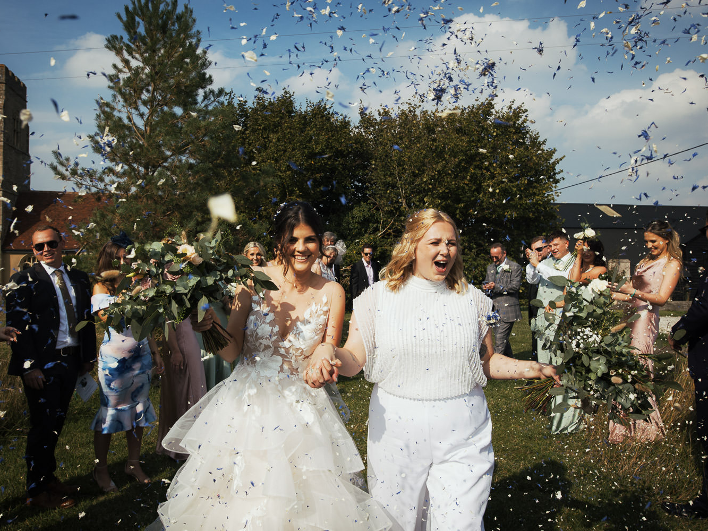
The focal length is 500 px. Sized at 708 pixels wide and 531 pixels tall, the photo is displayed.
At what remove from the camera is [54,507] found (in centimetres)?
438

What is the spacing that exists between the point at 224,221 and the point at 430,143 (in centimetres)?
1375

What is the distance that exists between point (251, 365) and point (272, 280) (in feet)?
1.92

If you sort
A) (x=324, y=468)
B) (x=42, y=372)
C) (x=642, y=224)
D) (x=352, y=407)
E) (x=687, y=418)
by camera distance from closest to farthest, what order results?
(x=324, y=468)
(x=42, y=372)
(x=687, y=418)
(x=352, y=407)
(x=642, y=224)

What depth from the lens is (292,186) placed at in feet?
82.3

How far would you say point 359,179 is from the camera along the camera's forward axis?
1173 inches

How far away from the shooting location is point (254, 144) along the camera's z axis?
27.0 metres

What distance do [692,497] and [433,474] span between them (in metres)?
3.14

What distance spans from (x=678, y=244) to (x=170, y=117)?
11437mm

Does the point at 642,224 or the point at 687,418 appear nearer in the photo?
the point at 687,418

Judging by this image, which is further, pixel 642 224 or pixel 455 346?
pixel 642 224

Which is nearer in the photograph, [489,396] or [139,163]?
[489,396]

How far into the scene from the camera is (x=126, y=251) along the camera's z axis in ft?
14.4

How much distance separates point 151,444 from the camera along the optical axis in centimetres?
602

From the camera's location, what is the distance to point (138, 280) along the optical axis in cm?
309

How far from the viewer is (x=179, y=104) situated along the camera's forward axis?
42.9ft

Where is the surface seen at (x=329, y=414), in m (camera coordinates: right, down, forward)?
(-0.16, 0.96, 3.21)

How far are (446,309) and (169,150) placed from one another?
1129 cm

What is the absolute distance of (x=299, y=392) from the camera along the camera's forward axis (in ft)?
10.5

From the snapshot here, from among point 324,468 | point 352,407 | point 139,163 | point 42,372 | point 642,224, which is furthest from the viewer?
point 642,224

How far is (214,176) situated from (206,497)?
447 inches

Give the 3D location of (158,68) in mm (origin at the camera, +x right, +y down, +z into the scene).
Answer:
(-5036, -5067, 12731)

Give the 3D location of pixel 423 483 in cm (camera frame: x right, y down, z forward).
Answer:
(40, 126, 289)
